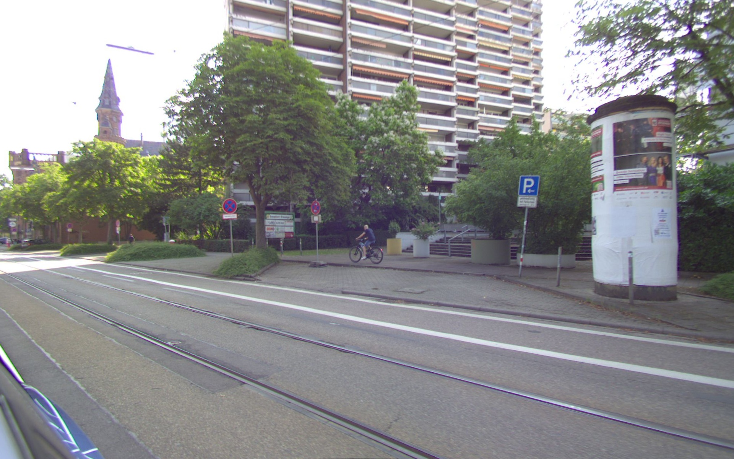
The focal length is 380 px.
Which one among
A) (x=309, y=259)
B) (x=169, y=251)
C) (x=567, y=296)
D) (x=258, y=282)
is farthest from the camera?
(x=169, y=251)

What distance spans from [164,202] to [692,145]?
40174 mm

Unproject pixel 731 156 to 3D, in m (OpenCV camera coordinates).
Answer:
(6.82, -1.29, 7.02)

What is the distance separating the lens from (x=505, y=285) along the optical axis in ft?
36.3

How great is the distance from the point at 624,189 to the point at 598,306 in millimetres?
5457

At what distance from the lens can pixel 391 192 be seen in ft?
89.8

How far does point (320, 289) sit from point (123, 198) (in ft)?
96.5

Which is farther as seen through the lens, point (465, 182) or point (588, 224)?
point (465, 182)

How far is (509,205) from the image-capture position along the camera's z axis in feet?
46.7

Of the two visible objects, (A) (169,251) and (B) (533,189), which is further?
(A) (169,251)

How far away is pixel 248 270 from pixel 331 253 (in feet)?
44.4

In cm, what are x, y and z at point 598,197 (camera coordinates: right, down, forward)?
(855, -108, 1378)

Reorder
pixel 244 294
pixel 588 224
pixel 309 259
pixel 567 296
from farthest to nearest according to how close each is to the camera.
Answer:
1. pixel 309 259
2. pixel 588 224
3. pixel 244 294
4. pixel 567 296

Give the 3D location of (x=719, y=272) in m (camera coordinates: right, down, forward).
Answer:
(6.62, 0.80, 7.05)

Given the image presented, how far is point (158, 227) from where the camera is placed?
3807 centimetres

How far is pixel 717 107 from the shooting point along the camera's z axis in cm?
717

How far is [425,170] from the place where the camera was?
3021 centimetres

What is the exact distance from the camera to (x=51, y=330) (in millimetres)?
6494

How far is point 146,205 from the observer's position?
120ft

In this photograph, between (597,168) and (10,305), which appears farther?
(597,168)

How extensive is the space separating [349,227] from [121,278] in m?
21.0

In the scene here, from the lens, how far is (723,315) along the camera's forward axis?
6.46 m

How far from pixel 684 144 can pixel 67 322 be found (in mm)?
12253
